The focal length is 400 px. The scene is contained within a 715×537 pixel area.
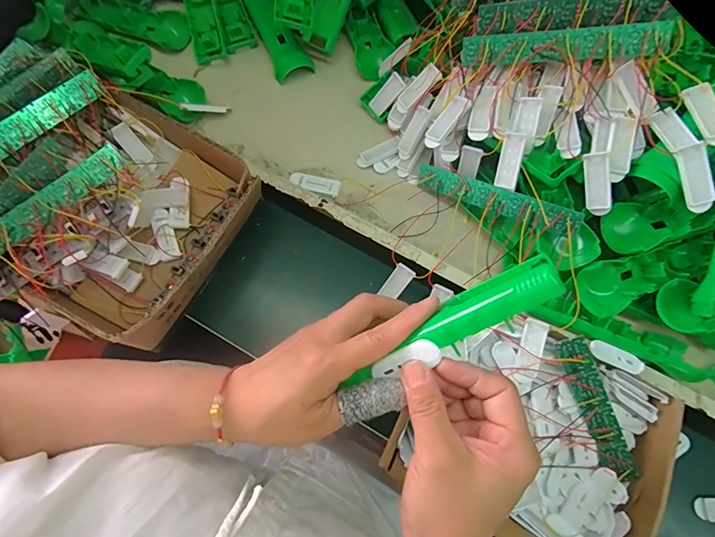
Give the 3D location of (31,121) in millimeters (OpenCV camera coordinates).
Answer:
(-300, -135, 368)

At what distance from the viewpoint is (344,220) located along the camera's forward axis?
16.47 inches

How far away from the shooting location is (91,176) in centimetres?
36.6

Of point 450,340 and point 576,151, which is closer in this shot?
point 450,340

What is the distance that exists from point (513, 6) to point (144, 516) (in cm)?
45.8

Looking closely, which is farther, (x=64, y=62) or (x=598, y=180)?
(x=64, y=62)

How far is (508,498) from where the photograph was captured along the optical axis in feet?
0.71

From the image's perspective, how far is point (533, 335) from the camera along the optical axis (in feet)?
1.20

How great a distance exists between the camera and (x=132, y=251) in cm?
39.2

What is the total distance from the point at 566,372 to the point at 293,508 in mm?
254

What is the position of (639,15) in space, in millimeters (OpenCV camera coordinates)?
(235, -211, 334)

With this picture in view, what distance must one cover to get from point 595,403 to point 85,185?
0.50 metres

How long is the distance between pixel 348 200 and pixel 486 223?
0.492 feet

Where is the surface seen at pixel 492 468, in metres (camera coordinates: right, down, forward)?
(0.072, 0.106, 0.212)

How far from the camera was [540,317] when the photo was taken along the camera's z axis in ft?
1.23

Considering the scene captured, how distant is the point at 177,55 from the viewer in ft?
1.64

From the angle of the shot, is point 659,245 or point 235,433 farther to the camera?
point 659,245

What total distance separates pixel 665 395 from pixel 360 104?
43.0 cm

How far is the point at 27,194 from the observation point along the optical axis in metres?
0.35

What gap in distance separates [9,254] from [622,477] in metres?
0.56

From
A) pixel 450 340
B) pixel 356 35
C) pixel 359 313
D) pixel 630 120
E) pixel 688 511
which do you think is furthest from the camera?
pixel 356 35

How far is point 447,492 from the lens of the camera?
206mm

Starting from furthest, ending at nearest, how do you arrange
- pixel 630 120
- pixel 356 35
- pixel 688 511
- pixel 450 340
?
pixel 356 35 > pixel 688 511 > pixel 630 120 > pixel 450 340
